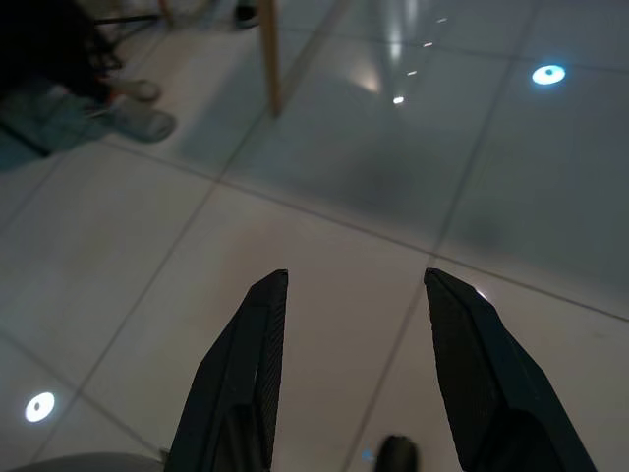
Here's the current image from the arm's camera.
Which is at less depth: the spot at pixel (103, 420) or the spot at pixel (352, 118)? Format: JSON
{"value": "spot at pixel (103, 420)"}
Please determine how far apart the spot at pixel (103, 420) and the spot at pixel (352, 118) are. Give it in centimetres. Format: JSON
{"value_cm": 85.8}
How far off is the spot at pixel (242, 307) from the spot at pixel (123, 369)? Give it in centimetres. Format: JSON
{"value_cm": 88.4}
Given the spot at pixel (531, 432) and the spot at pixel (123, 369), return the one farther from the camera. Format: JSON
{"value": "spot at pixel (123, 369)"}
